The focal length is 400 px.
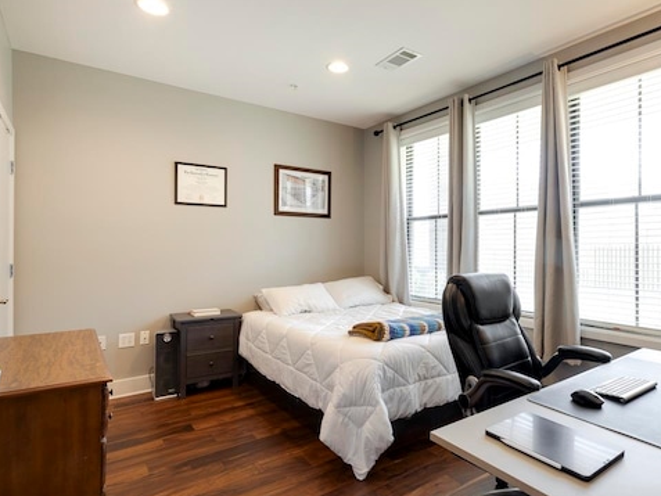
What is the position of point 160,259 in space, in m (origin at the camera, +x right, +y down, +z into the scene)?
(-1.52, 0.10, 3.75)

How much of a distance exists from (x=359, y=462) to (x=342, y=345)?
0.64 meters

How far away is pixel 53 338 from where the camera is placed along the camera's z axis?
7.59 ft

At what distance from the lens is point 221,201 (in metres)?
4.01

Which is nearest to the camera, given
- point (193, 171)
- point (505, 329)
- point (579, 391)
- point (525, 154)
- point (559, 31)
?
point (579, 391)

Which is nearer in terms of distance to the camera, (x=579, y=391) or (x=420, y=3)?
(x=579, y=391)

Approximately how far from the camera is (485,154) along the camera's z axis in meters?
3.42

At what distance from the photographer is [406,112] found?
4.26 m

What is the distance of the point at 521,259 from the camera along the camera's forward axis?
3.13 meters

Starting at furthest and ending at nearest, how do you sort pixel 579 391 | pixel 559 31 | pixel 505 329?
pixel 559 31 → pixel 505 329 → pixel 579 391

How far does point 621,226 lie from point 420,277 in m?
2.06

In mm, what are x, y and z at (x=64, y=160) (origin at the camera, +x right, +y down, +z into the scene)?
(-2113, -711, 3371)

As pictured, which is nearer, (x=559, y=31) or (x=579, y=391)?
(x=579, y=391)

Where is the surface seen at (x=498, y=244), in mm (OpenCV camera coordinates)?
(1456, -31, 3320)

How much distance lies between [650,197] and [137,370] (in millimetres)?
4172

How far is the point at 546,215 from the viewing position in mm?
2722

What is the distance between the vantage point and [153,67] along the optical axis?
3.38m

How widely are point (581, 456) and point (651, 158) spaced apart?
7.54 feet

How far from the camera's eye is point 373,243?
188 inches

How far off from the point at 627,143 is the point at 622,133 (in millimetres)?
74

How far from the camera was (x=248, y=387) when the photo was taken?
376 cm

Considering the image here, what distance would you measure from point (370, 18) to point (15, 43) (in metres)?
2.61

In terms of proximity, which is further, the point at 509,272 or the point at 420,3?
the point at 509,272
